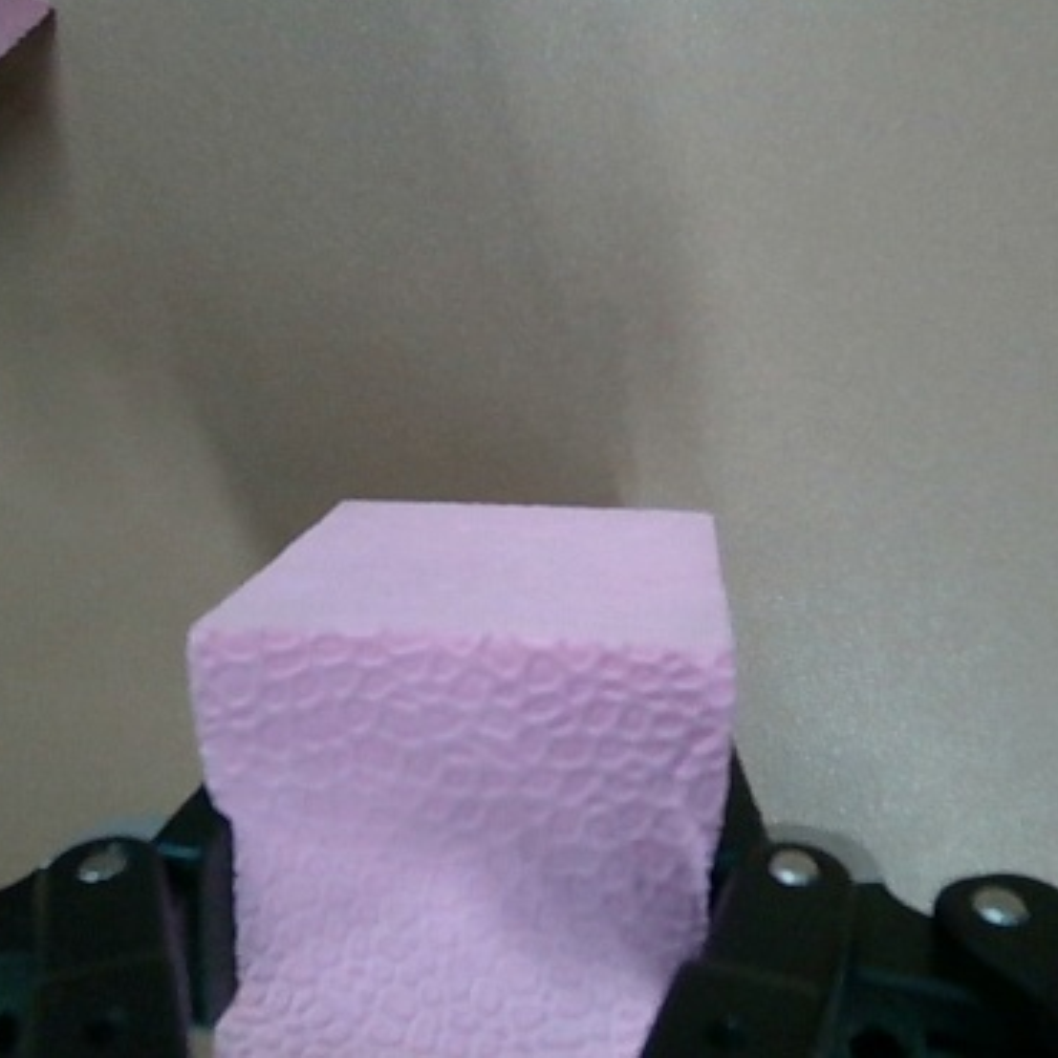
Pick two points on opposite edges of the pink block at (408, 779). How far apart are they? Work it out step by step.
Actual size ~ 5.6 cm
Edge pixels: (207, 779), (723, 779)
Size in the image = 723 - 207 = 516 px
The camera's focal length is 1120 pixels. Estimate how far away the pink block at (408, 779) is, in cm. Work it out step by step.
Depth = focal length * actual size / size in the image = 1120 * 5.6 / 516 = 12.2 cm
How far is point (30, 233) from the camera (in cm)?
21.0
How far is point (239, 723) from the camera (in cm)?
11.9
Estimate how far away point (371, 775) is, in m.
0.118
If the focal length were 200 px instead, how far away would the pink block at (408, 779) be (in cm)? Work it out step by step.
Depth = focal length * actual size / size in the image = 200 * 5.6 / 516 = 2.2 cm
